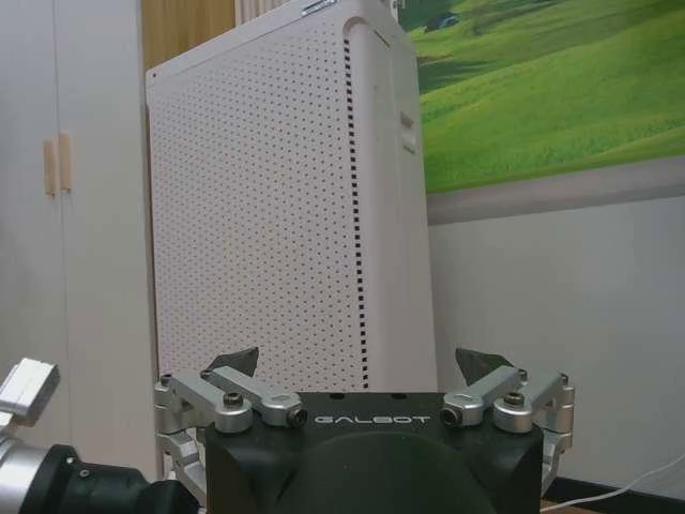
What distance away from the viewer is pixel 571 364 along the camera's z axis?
97.2 cm

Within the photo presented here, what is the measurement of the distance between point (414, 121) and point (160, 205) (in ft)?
1.902

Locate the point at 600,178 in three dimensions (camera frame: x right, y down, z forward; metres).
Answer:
(0.594, -0.186, 0.935)

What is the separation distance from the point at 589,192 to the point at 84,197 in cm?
127.9

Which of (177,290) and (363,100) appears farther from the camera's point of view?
(177,290)

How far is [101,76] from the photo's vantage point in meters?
1.085

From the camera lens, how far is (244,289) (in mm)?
791

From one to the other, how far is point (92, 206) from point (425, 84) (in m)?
0.960

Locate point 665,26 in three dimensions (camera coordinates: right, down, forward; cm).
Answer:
(68.6, -49.1, 87.2)

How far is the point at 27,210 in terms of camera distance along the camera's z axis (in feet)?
4.268

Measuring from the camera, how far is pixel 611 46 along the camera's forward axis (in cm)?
92.0

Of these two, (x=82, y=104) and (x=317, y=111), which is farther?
(x=82, y=104)

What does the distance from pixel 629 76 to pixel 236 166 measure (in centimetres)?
86.6

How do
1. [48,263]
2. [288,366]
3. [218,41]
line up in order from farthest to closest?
[48,263] > [218,41] > [288,366]

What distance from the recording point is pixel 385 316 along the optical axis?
0.679 metres

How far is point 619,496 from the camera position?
915 mm

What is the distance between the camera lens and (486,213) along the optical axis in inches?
42.07

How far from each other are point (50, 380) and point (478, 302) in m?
0.963

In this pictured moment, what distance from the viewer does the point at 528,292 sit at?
1019mm

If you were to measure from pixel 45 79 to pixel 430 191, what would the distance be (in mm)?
1173

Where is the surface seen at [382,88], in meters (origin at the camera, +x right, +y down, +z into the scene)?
(0.080, -0.302, 0.730)

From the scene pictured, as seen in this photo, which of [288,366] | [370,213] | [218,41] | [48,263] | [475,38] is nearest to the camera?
[370,213]

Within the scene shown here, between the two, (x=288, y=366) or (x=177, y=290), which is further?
(x=177, y=290)
